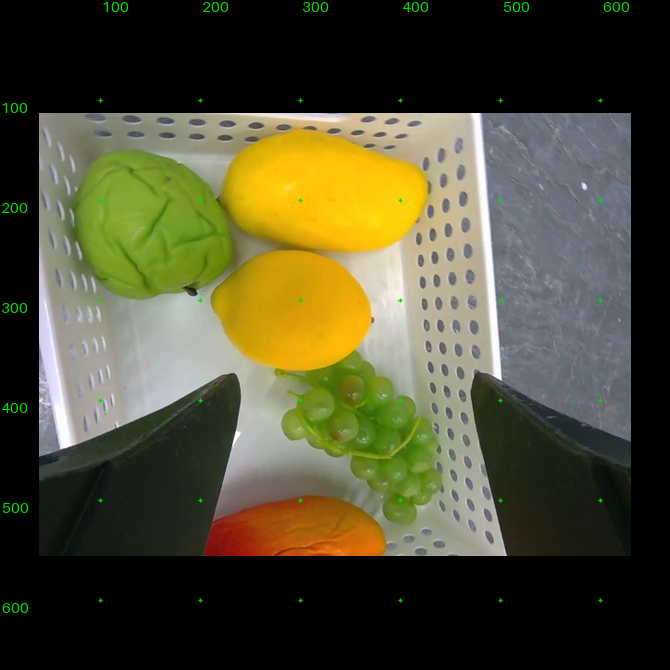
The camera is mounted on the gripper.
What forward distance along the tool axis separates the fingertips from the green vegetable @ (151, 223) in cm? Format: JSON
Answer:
{"estimate_cm": 6.4}
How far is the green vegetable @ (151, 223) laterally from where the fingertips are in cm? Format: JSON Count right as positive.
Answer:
{"right_cm": -8.6}
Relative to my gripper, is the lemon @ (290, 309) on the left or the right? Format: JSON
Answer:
{"estimate": "left"}
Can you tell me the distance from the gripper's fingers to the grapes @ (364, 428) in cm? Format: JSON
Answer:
{"estimate_cm": 10.2}
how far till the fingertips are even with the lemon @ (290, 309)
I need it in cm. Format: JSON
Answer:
{"estimate_cm": 5.9}
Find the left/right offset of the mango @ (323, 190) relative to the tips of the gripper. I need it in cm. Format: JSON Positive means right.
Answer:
{"right_cm": -1.7}
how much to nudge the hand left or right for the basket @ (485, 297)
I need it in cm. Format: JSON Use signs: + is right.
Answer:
{"right_cm": 7.2}
